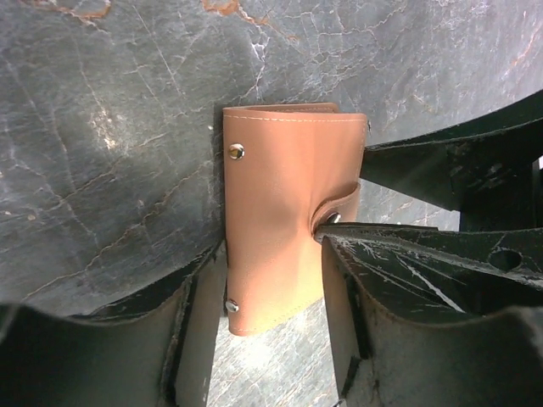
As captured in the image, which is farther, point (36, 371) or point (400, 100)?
point (400, 100)

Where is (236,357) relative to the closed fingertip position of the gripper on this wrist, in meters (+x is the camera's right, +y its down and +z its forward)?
(-0.020, 0.064, 0.032)

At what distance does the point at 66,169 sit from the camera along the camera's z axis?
0.102 metres

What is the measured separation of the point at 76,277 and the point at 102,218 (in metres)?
0.022

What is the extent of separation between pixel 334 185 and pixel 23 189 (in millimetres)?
124

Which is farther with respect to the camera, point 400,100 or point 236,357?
point 400,100

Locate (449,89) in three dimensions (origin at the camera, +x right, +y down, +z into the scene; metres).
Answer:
(0.144, -0.096, 0.276)

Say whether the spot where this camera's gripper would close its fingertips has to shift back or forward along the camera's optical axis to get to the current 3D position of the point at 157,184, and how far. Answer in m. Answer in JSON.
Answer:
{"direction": "back", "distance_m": 0.025}

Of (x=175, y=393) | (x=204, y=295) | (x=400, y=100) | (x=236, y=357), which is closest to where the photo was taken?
(x=175, y=393)

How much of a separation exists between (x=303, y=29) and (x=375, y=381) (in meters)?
0.143

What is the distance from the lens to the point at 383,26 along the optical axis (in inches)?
7.54

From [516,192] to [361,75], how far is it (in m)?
0.101

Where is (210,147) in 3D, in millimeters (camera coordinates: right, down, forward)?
(-27, -23, 135)

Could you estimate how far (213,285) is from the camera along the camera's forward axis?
0.117m

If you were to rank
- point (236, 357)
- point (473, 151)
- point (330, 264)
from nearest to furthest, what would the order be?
point (330, 264) → point (473, 151) → point (236, 357)

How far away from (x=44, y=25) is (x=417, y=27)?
21.2 cm

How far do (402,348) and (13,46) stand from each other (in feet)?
0.379

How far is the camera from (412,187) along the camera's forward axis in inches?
7.41

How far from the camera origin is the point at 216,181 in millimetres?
142

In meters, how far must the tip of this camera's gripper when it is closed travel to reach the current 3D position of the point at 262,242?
0.005

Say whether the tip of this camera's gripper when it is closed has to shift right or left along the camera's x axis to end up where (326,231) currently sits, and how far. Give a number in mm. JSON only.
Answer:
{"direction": "right", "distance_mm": 26}

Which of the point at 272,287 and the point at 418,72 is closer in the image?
the point at 272,287

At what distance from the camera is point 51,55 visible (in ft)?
0.302

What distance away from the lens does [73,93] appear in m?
0.098

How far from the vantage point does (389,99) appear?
217mm

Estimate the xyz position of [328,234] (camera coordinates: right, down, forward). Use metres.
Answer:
(0.025, 0.014, 0.159)

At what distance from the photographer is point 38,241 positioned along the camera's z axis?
4.02 inches
